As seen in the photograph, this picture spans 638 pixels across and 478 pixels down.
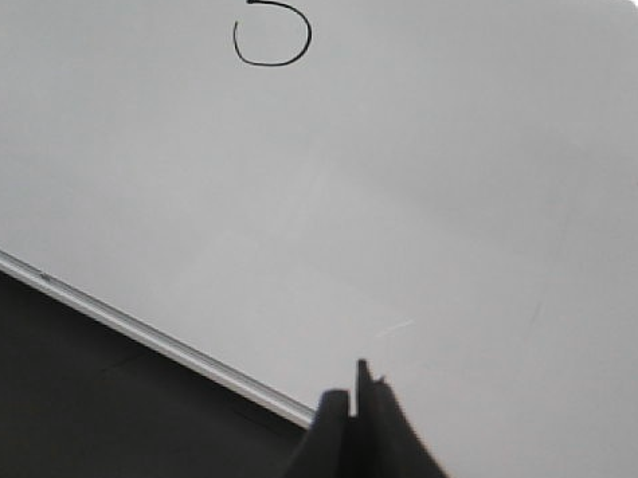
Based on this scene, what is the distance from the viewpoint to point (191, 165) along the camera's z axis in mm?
465

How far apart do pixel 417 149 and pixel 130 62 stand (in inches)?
8.08

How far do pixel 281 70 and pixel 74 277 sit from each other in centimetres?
24.8

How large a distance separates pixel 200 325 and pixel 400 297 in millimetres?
162

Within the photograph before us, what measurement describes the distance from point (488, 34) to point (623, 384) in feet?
0.734

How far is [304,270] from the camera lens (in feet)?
1.496

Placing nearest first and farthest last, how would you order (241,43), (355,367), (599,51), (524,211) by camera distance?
1. (599,51)
2. (524,211)
3. (241,43)
4. (355,367)

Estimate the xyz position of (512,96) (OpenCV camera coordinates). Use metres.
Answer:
(0.109, -0.081, 0.373)

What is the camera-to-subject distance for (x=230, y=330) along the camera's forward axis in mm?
496

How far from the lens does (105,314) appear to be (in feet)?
1.757

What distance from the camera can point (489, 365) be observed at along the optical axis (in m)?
0.425

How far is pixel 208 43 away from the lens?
43.4 cm

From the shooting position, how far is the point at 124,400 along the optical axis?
3.939ft

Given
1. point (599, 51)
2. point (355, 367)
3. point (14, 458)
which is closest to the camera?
point (599, 51)

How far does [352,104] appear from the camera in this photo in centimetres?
40.9

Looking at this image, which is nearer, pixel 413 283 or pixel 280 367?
pixel 413 283

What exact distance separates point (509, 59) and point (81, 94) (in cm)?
29.6

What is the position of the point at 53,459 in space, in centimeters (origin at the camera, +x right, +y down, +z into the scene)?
(-45.0, 37.5, 114.2)

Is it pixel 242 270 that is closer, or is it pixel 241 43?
pixel 241 43

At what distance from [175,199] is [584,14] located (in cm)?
28.9

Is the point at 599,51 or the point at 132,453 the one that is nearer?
the point at 599,51

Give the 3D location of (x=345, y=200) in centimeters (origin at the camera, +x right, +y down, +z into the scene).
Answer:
(1.8, -2.5, 42.9)

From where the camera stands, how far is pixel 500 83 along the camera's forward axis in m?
0.373
